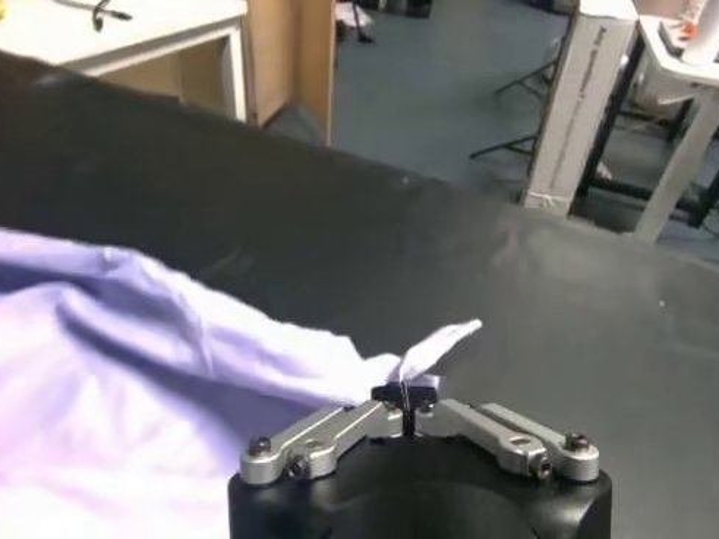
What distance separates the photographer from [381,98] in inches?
118.01

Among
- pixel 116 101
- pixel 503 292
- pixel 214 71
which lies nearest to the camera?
pixel 503 292

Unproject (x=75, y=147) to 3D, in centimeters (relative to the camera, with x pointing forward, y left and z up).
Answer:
(56.5, 32.5, 14.0)

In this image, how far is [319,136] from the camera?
2.381 meters

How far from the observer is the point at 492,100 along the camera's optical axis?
10.169ft

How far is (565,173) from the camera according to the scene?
1175 mm

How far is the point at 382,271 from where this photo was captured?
1.409 ft

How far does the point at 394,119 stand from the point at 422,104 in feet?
0.990

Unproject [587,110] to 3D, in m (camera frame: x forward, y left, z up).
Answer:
(1.078, -0.521, 0.362)

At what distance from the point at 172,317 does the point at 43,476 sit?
10.9cm

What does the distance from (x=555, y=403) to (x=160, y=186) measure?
1.407 ft

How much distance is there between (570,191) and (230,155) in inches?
36.53

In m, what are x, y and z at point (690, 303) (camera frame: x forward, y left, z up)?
(0.422, -0.301, -0.031)

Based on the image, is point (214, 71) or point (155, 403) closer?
point (155, 403)

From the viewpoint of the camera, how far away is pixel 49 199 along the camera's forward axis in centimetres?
48.3

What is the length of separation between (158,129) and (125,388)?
1.313ft

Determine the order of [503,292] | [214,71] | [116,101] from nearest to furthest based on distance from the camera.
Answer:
[503,292]
[116,101]
[214,71]

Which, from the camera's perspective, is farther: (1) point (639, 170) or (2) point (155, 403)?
(1) point (639, 170)

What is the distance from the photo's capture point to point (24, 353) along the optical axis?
327mm

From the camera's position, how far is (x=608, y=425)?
0.320 m

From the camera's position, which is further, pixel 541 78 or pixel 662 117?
pixel 541 78

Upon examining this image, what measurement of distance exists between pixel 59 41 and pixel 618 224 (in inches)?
78.91

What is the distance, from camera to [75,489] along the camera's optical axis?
263 millimetres
